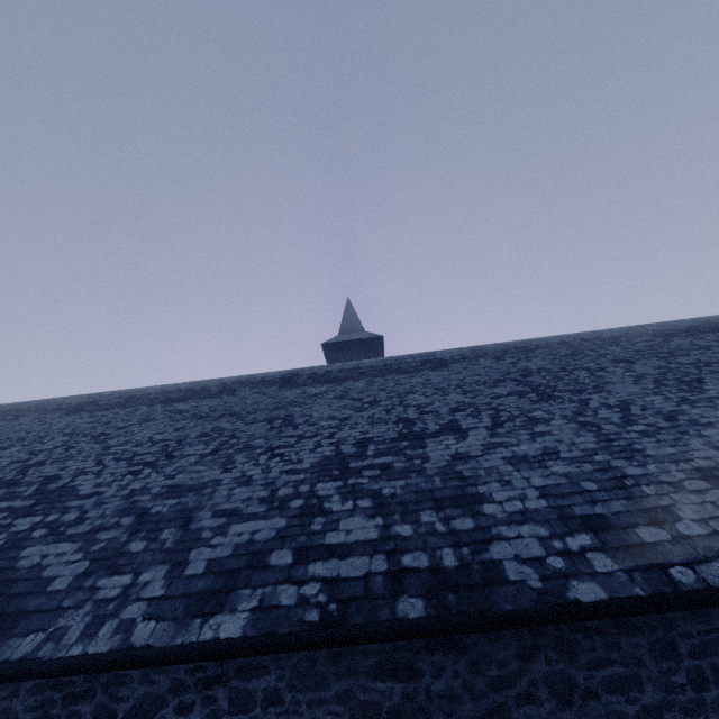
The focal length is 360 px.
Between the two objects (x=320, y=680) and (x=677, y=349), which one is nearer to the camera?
(x=320, y=680)

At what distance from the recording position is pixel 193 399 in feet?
39.0

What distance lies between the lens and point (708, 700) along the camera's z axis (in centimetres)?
377

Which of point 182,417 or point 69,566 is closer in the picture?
point 69,566

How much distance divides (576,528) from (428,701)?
286cm

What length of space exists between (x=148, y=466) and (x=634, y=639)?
347 inches

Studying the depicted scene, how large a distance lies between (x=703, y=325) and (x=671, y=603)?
11.8 metres

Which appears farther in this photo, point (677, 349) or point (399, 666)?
point (677, 349)

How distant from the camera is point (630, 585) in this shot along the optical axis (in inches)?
163

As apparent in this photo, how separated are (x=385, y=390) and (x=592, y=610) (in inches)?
275

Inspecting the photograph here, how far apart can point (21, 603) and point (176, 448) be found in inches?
156

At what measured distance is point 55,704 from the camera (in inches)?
163

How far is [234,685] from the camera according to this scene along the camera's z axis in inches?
161

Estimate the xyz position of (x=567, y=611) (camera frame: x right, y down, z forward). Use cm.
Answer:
(232, 281, 400)

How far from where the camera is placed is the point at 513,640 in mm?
4086

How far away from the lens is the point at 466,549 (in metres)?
4.89

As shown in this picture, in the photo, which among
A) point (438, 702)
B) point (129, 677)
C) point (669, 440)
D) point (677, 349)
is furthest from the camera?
point (677, 349)

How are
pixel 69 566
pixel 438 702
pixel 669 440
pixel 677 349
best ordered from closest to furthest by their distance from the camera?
1. pixel 438 702
2. pixel 69 566
3. pixel 669 440
4. pixel 677 349

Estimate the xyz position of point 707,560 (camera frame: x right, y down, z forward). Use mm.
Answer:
(4190, 2416, 4332)

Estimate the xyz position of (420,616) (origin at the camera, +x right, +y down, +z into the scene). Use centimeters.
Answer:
(70, 294, 411)

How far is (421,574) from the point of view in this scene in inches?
182

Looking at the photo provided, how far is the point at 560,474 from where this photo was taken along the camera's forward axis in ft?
19.7

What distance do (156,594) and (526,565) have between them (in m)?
4.88
